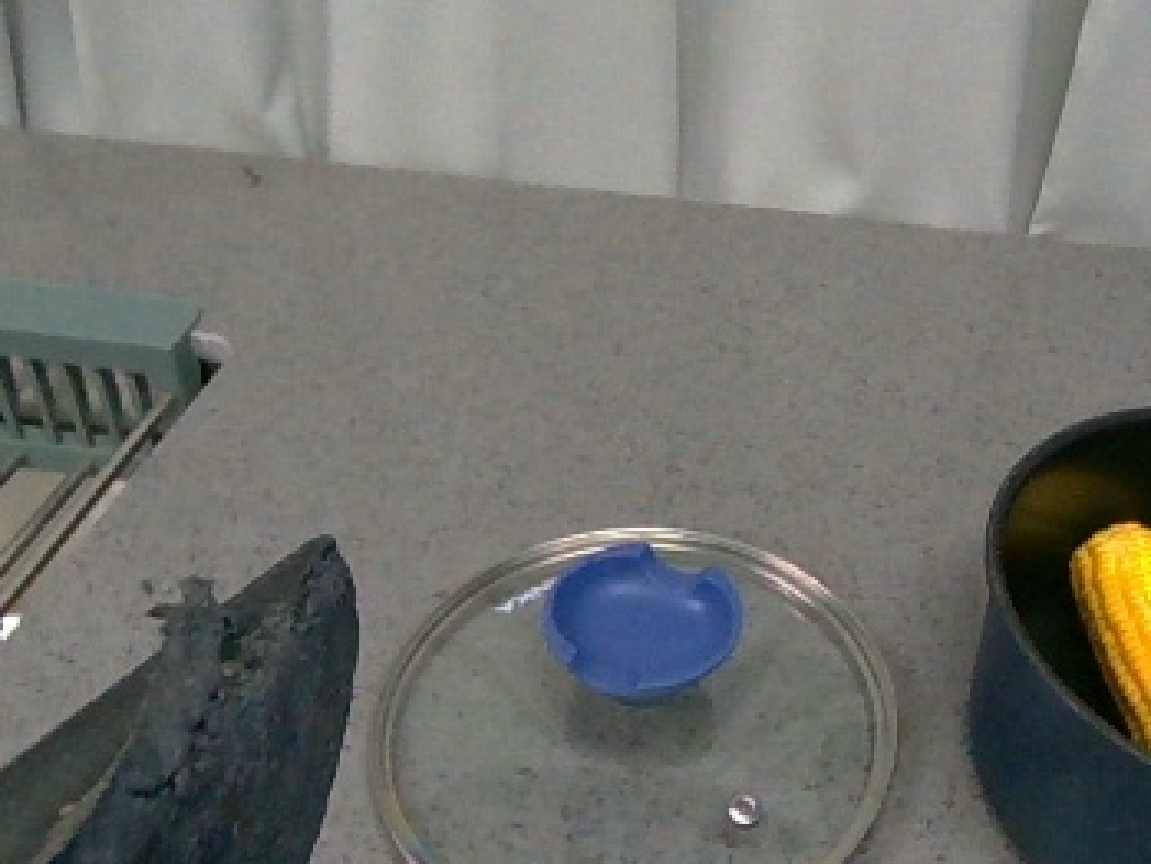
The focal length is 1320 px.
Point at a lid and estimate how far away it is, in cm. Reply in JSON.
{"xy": [638, 829], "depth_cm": 39.8}
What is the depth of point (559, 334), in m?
0.622
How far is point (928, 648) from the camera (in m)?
0.471
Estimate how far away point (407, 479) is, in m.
0.531
